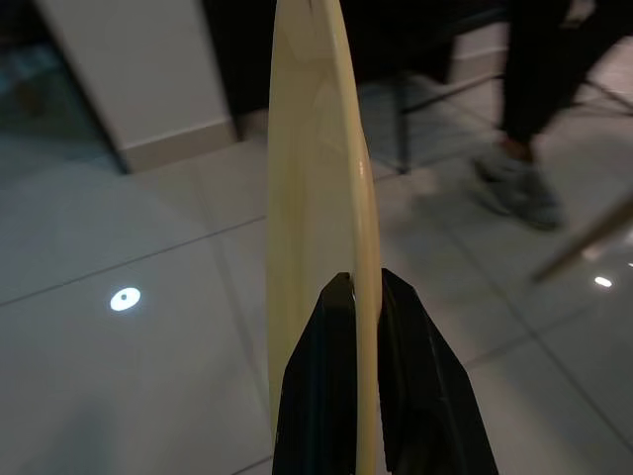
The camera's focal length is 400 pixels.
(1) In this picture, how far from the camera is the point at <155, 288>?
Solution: 0.948 m
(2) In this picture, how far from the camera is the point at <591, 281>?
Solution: 0.912 m
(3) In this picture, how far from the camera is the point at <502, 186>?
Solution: 0.960 m
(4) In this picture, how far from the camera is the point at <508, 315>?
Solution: 0.874 m
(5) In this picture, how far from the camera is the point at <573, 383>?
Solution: 0.800 m
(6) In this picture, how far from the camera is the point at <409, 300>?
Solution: 0.081 m
